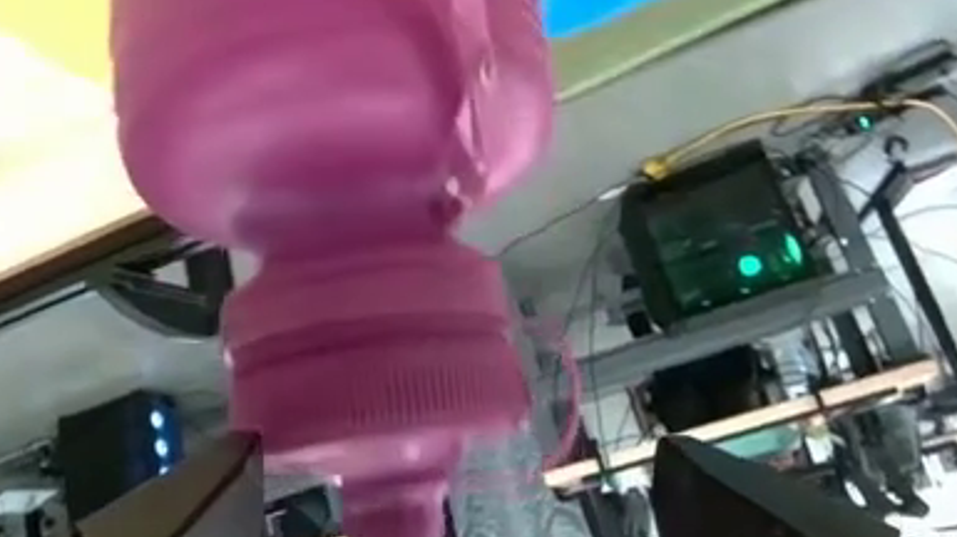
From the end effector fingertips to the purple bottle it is 59 mm.
